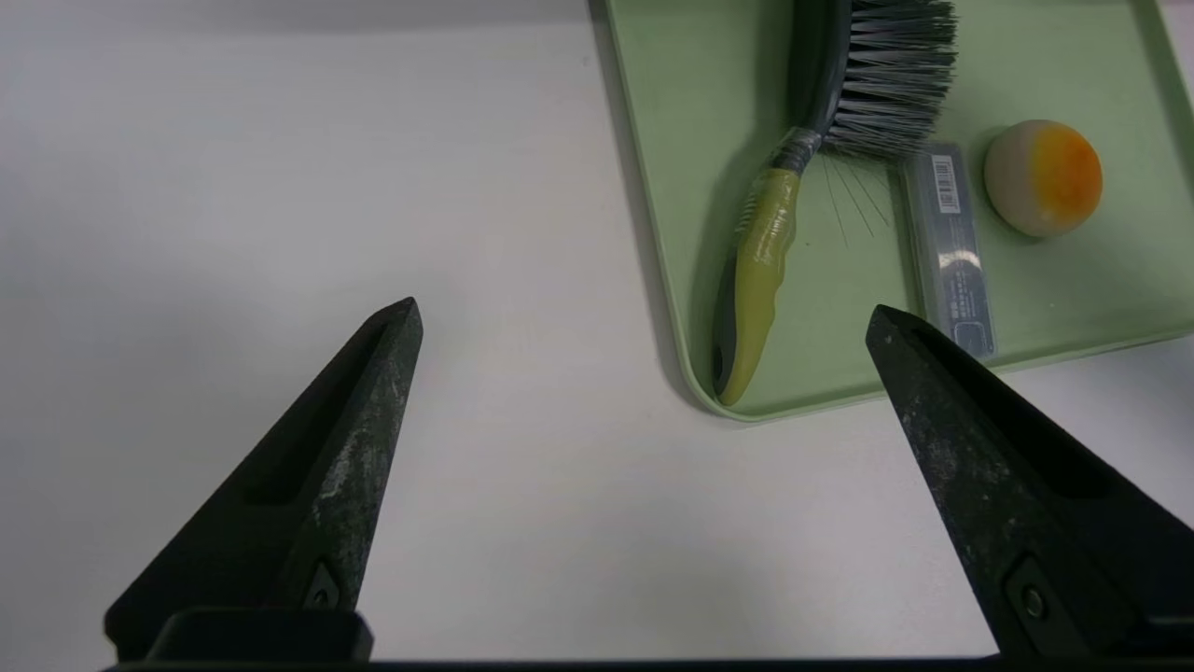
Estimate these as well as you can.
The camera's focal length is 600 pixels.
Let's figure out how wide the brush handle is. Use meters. Approximately 0.027 meters
